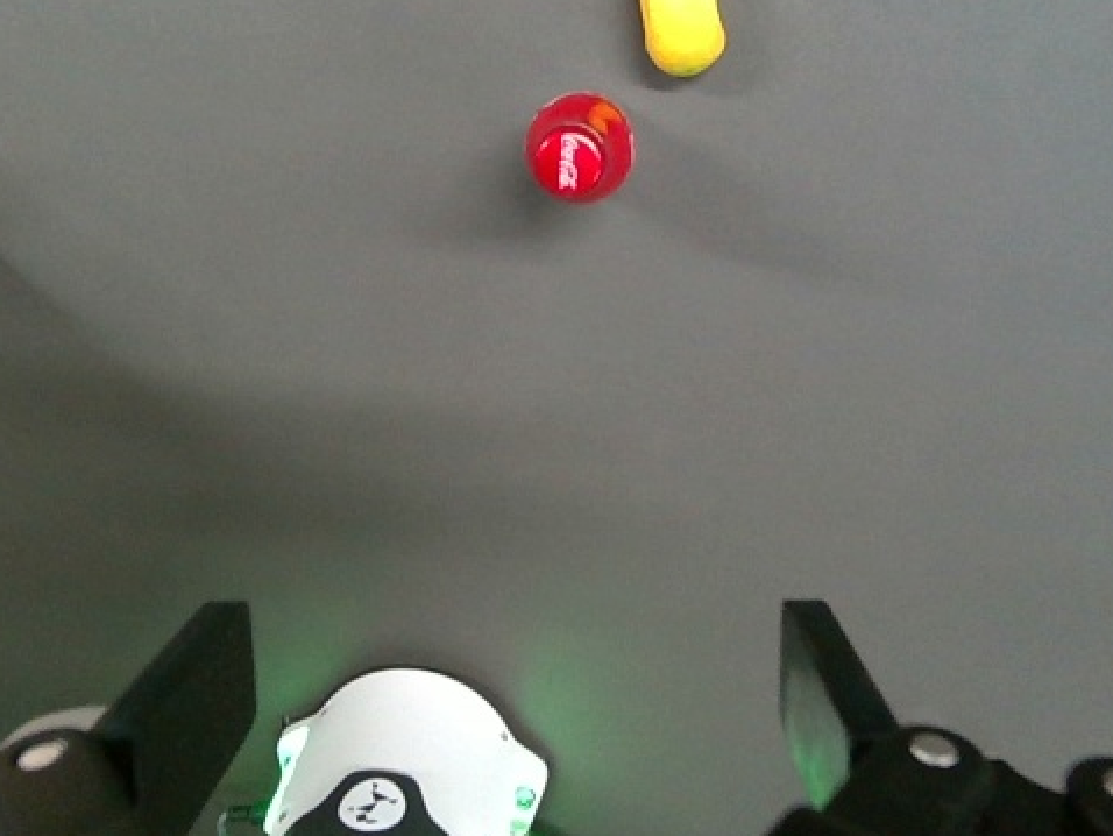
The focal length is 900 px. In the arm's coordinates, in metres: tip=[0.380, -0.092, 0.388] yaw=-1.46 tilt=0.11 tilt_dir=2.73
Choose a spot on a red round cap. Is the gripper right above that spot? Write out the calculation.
Red round cap: pixel (578, 150)
Spot straight below the gripper: (585, 254)
Gap right in the image ≈ 0.005 m
Gap up in the image ≈ 0.070 m
Image right, in the arm's axes = (cos(yaw), sin(yaw)) = (cos(-1.46), sin(-1.46)) = (0.111, -0.994)
Image up, in the arm's axes = (-sin(yaw), cos(yaw)) = (0.994, 0.111)
Move = gap right × image right + gap up × image up = 0.005 × (0.111, -0.994) + 0.070 × (0.994, 0.111) = (0.070, 0.003) m
Target = tip + move = (0.380, -0.092) + (0.070, 0.003) = (0.450, -0.089) m
Length of the move = √(0.070² + 0.003²) = 0.070 m
Lined up (within 0.02 m)? 0.070 ≥ 0.02, so no
